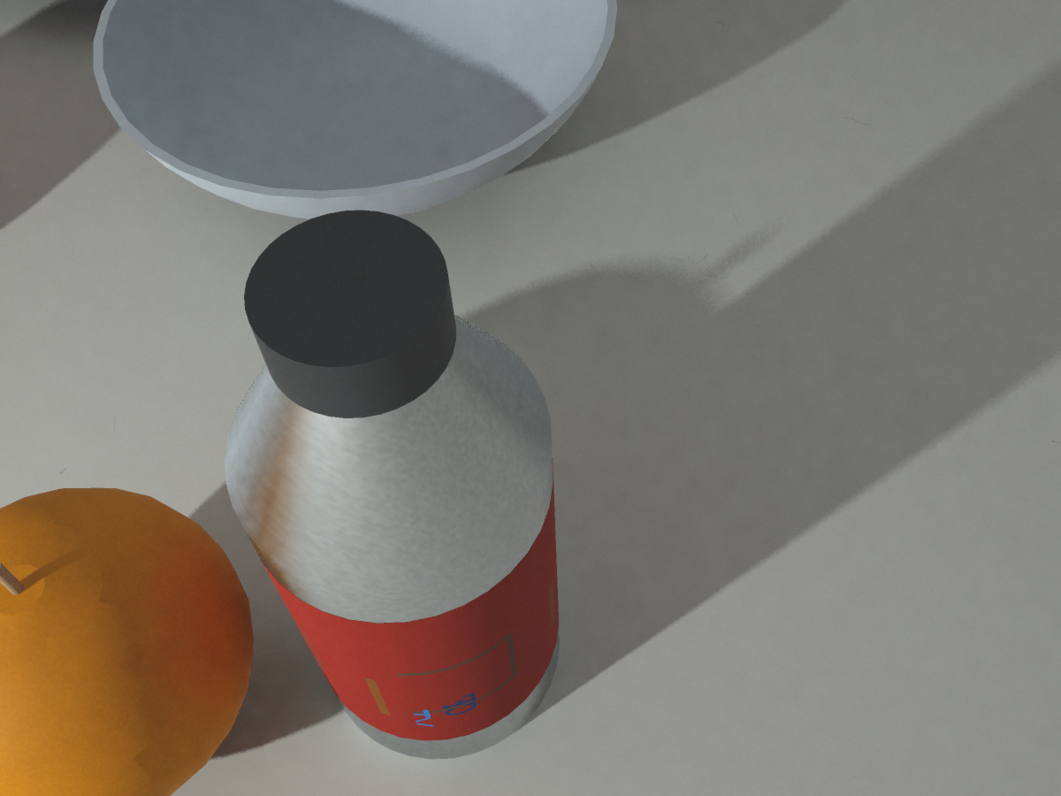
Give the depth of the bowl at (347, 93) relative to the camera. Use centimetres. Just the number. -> 38.8
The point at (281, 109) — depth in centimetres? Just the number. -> 38.4
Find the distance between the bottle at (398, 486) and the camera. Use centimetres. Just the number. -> 16.9
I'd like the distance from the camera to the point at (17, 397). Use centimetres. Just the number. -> 32.2
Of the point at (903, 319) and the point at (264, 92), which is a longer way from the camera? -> point at (264, 92)
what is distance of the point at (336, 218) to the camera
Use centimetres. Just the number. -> 16.6
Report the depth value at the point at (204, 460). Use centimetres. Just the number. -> 30.7
